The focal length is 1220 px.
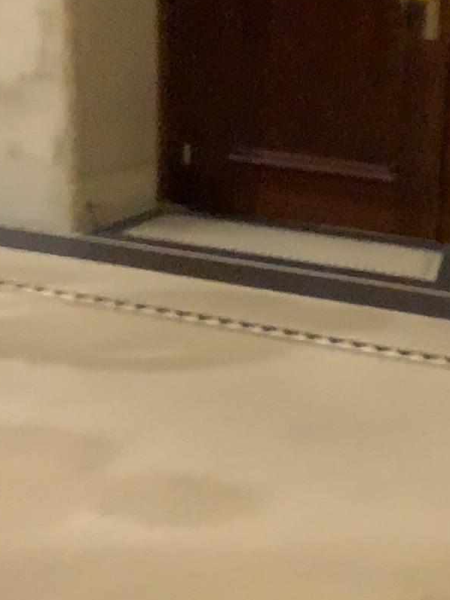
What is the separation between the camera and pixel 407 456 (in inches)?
127

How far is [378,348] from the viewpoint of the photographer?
3.92 metres

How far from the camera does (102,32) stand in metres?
5.04

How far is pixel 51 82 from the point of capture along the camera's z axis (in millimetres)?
4860

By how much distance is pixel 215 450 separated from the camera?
3.26m

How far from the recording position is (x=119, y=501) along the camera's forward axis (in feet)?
9.80

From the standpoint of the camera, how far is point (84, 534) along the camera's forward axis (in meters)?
2.84

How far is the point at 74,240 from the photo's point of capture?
4953mm

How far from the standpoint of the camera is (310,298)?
4.37 m
